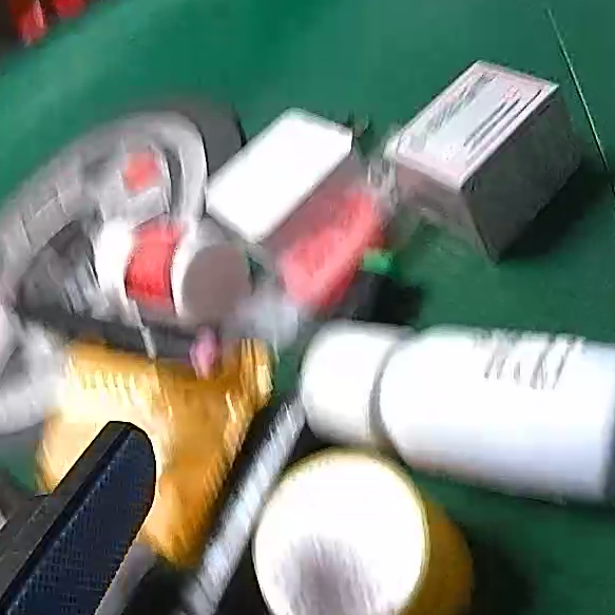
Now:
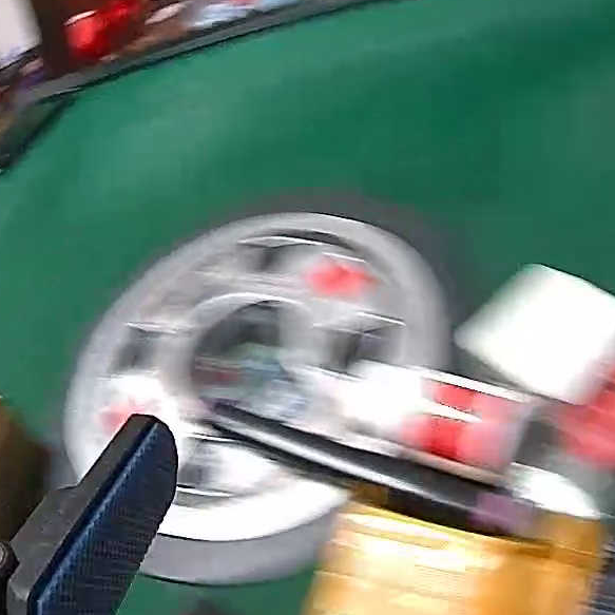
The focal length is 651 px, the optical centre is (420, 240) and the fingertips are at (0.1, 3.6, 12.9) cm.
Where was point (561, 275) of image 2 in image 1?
[290, 120]
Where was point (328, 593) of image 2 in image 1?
[44, 440]
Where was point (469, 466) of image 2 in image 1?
[172, 313]
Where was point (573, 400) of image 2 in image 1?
[282, 238]
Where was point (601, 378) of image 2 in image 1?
[315, 212]
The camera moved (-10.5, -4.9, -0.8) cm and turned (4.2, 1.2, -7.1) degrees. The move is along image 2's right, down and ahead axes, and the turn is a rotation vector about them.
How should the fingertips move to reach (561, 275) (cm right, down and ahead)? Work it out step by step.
Same point in image 1: (290, 120)
Lens distortion: small
With the camera's turn undone = (290, 120) rotated by (-4.2, -1.2, 7.1) degrees = (290, 152)
Parallax in x = 290 - 561 = -271 px
Pixels from centre = 290 - 420 = -130 px
Depth = (focal length * move right - pixels from centre * move ahead) / parallax = (651 * (-10.5) - (-130) * (-0.8)) / (-271) = (-6835.5 - 104) / (-271) = -6939.5 / (-271) = 25.6 cm
Right of the camera = (x - centre x) * depth / focal length = (561 - 420) * 25.6 / 651 = 5.5 cm
Down from the camera = (y - centre y) * depth / focal length = (275 - 240) * 25.6 / 651 = 1.4 cm
Offset = (right, down, depth) - fingertips = (5.5, 1.4, 25.6) - (0.1, 3.6, 12.9) = (5.4, -2.2, 12.7) cm
Between the fingers? no
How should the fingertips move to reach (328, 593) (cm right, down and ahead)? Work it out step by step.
Same point in image 1: (44, 440)
Lens distortion: too large to triangulate
Estimated depth ≈ 18.2 cm
Right of the camera ≈ -2.9 cm
Down from the camera ≈ 11.1 cm
Offset = (right, down, depth) - fingertips = (-2.9, 11.1, 18.2) - (0.1, 3.6, 12.9) = (-3.0, 7.5, 5.3) cm
Between the fingers? no
